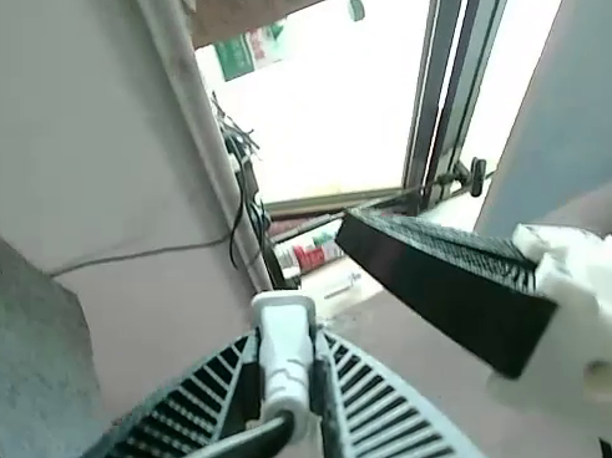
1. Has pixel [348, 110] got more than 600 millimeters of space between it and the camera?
Yes.
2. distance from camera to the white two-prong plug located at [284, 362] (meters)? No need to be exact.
I'd estimate 0.12 meters.
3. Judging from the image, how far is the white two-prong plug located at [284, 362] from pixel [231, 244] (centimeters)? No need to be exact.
My estimate is 73 centimeters.
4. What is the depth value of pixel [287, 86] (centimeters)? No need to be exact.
Its depth is about 142 centimeters.
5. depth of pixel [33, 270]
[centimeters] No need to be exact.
I'd estimate 69 centimeters.
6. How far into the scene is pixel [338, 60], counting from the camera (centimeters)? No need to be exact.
Roughly 141 centimeters from the viewpoint.
